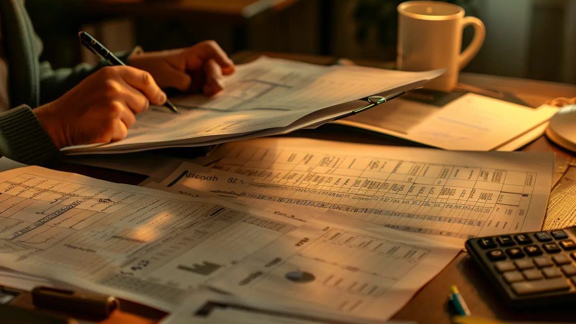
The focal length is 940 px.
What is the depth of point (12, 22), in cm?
101.6
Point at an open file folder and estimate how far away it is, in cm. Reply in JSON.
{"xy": [263, 106], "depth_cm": 88.4}
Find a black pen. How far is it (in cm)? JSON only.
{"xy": [110, 58], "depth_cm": 94.9}
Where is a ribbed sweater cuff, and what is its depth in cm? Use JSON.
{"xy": [25, 137], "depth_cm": 81.8}
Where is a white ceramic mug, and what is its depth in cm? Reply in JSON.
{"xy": [436, 40], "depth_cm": 98.0}
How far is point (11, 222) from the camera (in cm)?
68.3
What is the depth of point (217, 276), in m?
0.61
